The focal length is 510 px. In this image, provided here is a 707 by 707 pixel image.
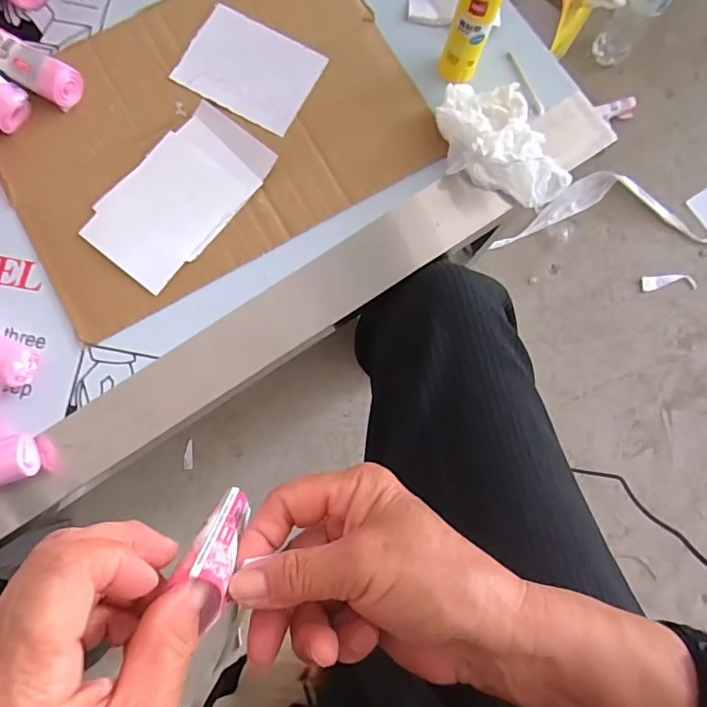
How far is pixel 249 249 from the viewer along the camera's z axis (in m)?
0.396

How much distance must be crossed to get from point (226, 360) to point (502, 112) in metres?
0.288

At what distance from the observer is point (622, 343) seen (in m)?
0.900

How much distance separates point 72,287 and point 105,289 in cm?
2.6

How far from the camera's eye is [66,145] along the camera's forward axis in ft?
1.298

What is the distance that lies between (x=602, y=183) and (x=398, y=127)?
2.150ft

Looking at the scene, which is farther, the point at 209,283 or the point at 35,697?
the point at 209,283

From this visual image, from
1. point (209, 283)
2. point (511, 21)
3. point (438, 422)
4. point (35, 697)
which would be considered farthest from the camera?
point (511, 21)

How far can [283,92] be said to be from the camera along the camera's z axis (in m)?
0.414

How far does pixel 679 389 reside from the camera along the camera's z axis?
88.3 centimetres

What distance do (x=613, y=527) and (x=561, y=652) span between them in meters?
0.769

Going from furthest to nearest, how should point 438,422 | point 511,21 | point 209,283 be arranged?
point 511,21, point 209,283, point 438,422

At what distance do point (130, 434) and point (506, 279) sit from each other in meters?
0.705

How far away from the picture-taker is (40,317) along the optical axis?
0.380m

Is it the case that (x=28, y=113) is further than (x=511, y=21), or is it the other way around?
(x=511, y=21)

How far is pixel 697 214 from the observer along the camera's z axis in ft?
3.046

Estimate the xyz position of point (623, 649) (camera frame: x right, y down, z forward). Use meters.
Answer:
(0.099, 0.110, 0.190)

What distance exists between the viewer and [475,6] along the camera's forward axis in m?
0.358

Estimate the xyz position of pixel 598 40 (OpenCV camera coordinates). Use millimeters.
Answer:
(446, -573, 957)

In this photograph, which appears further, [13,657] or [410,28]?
[410,28]

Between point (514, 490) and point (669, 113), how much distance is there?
94.6 cm

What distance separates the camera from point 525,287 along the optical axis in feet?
2.915

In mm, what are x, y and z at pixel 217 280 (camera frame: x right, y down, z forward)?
(-107, -57, 390)
